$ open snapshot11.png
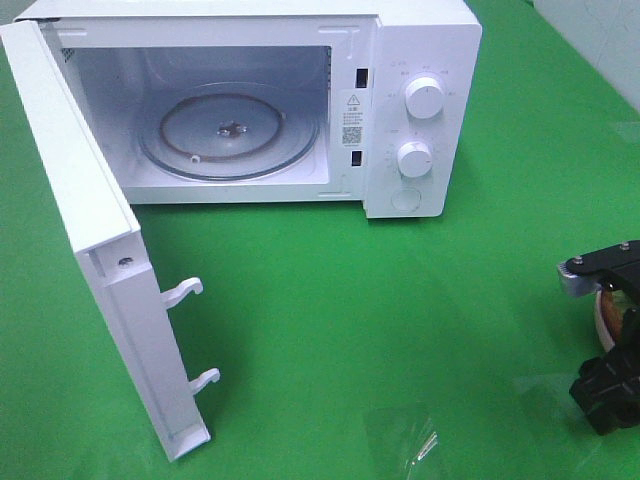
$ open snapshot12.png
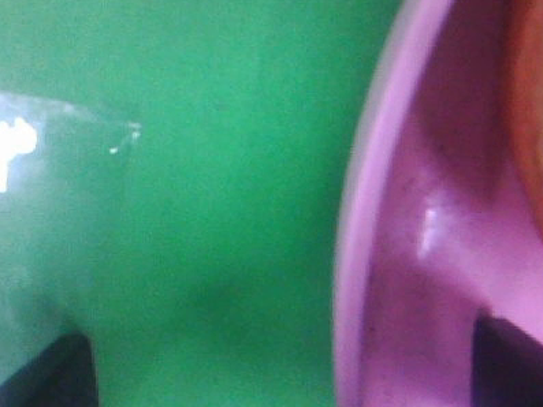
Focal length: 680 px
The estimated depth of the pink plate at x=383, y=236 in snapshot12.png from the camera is 11.0 cm.
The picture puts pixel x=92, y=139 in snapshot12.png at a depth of 10.5 cm.
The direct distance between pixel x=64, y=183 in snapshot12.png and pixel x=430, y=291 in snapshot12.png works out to 6.2 cm.
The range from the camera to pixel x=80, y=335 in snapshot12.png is 11.4 cm.
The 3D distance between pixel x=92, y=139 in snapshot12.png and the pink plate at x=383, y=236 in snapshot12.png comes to 4.8 cm.
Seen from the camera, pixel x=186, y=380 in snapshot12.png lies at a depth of 12.2 cm.
